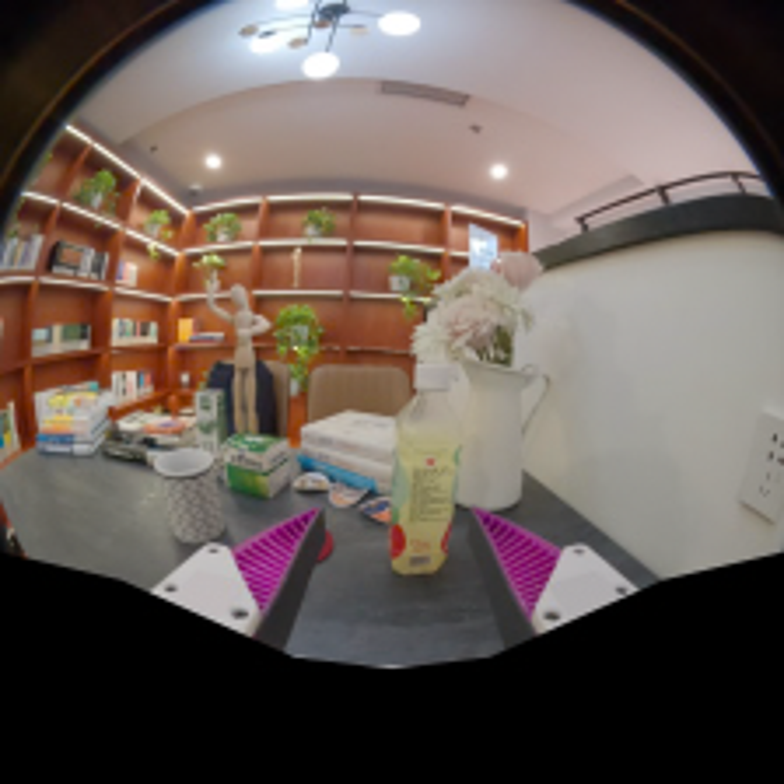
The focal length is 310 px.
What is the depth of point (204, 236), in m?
2.20
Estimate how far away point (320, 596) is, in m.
0.24
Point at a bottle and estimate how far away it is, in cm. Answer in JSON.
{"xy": [428, 428], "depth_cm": 24.9}
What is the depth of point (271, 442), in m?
0.45
